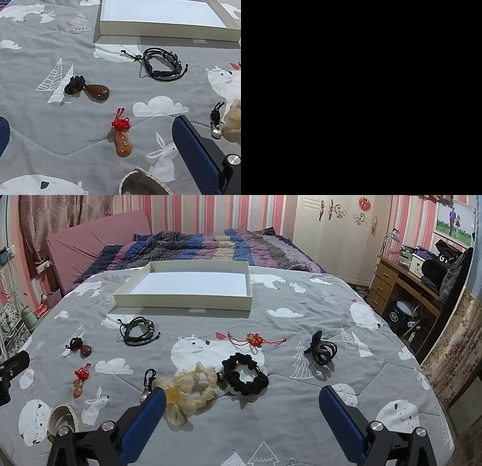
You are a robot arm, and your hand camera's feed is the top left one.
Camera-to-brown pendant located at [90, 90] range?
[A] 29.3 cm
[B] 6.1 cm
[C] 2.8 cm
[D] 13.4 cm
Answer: A
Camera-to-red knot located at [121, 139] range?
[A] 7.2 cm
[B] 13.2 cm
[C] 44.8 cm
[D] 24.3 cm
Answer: D
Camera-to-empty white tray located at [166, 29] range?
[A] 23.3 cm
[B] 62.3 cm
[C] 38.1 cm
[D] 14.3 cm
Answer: C
